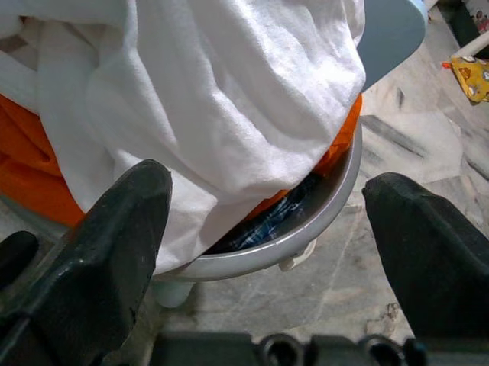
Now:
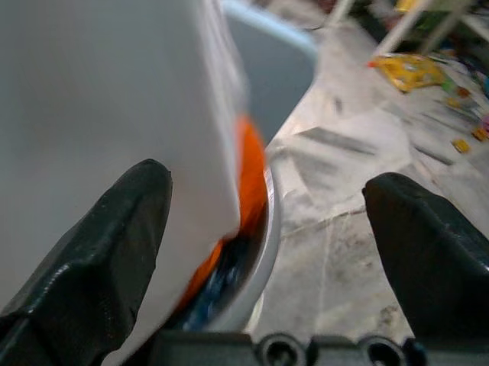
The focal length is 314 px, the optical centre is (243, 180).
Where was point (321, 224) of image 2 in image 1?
[352, 209]
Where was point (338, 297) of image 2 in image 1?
[350, 280]
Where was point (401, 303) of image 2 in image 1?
on the gripper
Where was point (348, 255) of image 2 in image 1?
[370, 245]
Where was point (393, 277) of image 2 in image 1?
on the gripper
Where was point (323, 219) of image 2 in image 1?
[355, 205]
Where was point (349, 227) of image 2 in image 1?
hidden
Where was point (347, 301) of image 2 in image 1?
[357, 286]
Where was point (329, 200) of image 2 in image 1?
hidden
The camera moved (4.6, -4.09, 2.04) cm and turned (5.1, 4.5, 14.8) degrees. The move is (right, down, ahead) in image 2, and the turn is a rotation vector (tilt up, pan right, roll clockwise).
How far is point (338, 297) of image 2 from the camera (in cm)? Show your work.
In image 1: (350, 280)
Lens distortion: small
With the camera's turn undone = (350, 280) rotated by (-5.1, -4.5, -14.8) degrees = (351, 280)
Shift in y = 280 - 297 = -17 px
Pixels from centre = 280 - 180 = 100 px
Depth = (focal length · move down - pixels from centre · move ahead) / shift = (314 · (-4.09) - 100 · 2.04) / (-17) = (-1284.26 - 204) / (-17) = -1488.26 / (-17) = 87.5 cm
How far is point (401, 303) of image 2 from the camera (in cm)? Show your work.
In image 1: it moves with the camera, so can't triangulate
Depth by eye ≈ 8.3 cm
